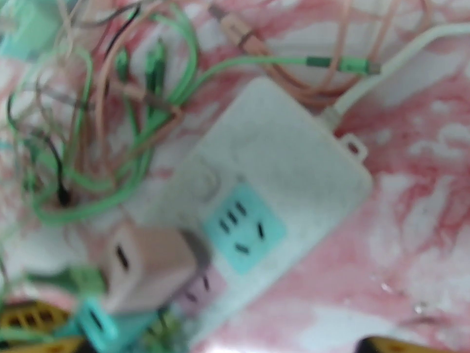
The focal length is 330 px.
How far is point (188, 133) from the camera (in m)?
0.20
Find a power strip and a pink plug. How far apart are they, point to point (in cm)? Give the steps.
Power strip: at (268, 183), depth ≈ 15.0 cm
Pink plug: at (149, 264), depth ≈ 12.9 cm
Difference across the image ≈ 6.1 cm
Depth difference = 15.0 - 12.9 = 2.1 cm
Distance = √(difference across the image² + depth difference²) = √(6.1² + 2.1²) = 6.5 cm
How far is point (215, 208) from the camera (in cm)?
16.3
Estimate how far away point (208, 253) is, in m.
0.17
